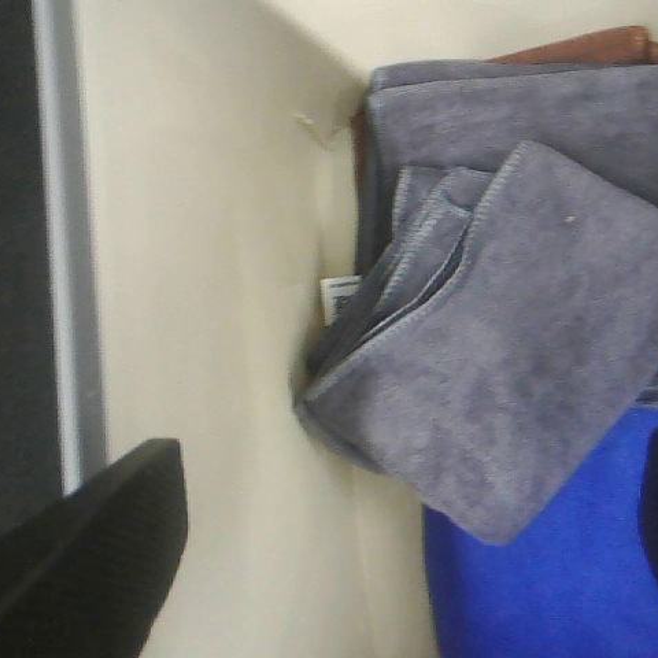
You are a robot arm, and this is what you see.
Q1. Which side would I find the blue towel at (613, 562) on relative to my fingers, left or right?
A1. Right.

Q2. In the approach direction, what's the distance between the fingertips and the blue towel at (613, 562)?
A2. 15.4 cm.

